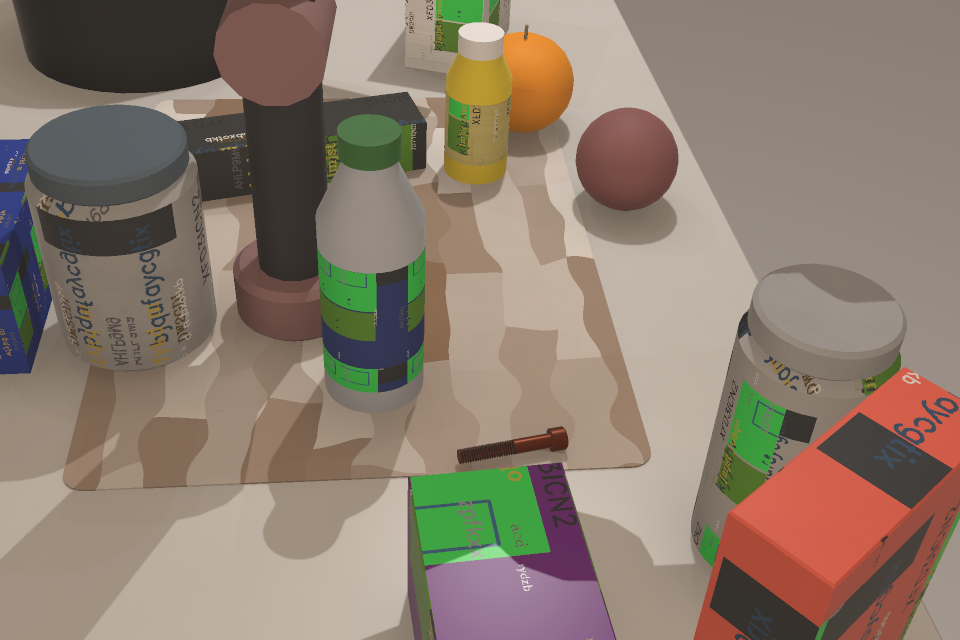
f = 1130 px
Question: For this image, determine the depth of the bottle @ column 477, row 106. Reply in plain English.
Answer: Close to 745 millimeters.

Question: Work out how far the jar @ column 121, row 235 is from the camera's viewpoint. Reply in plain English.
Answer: Approximately 558 millimeters.

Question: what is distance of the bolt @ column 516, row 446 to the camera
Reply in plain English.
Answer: Depth: 576 millimeters.

